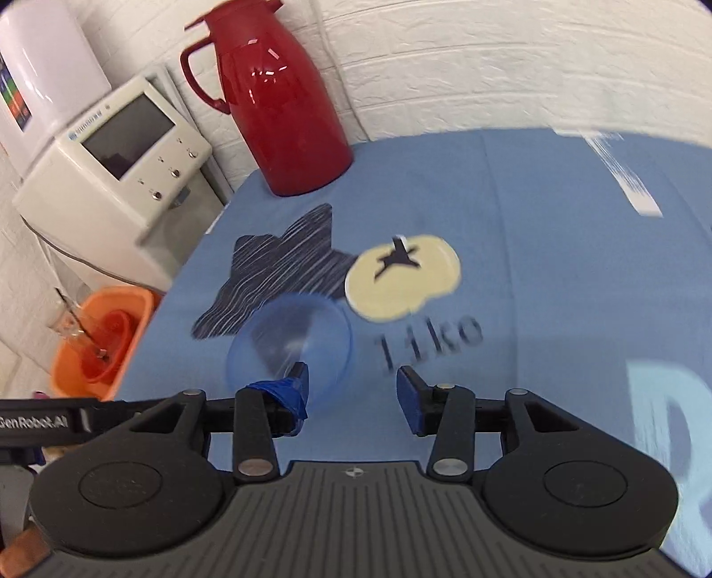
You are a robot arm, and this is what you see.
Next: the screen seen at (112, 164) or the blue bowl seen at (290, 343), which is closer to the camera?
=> blue bowl
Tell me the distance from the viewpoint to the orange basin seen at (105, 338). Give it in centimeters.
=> 54.4
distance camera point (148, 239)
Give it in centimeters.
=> 47.4
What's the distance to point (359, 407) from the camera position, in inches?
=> 8.9
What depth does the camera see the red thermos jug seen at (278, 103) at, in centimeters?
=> 36.4
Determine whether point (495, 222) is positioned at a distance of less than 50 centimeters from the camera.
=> yes
